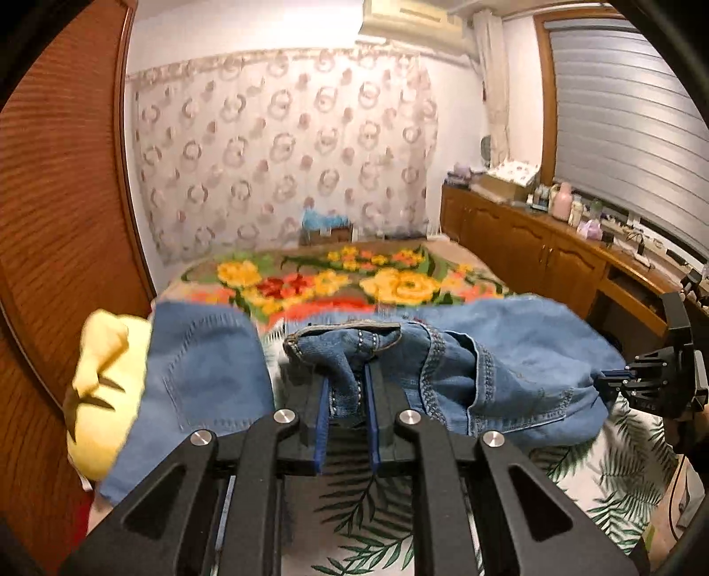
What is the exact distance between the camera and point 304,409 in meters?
0.080

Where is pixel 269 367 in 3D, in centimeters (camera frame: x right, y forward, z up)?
(-8.6, 28.6, -7.3)

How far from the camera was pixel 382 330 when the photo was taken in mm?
119

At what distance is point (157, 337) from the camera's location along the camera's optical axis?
0.265 meters

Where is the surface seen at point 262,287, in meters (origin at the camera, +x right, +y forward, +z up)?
(-0.311, 0.961, 0.045)

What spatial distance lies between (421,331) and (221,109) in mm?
1966

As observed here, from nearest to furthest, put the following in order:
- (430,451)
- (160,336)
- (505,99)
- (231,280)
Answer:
(430,451) < (160,336) < (231,280) < (505,99)

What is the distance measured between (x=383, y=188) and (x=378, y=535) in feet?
6.765

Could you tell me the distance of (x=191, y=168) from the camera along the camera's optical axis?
1.475m

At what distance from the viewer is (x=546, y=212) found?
1400 millimetres

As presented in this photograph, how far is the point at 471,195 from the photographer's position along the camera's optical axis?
175.8cm

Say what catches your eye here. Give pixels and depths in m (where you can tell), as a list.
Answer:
- bunched waistband [346,350]: 0.109 m
- wooden wardrobe [58,222]
- yellow pillow [107,390]
- floral blanket [355,279]: 1.033 m

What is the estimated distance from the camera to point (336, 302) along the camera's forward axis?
0.874 metres

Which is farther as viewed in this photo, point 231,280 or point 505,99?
point 505,99

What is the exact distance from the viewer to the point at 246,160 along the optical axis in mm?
1578

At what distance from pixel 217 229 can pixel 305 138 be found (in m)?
0.872

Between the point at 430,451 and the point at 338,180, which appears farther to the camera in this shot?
the point at 338,180

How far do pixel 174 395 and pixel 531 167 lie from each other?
85.87 inches
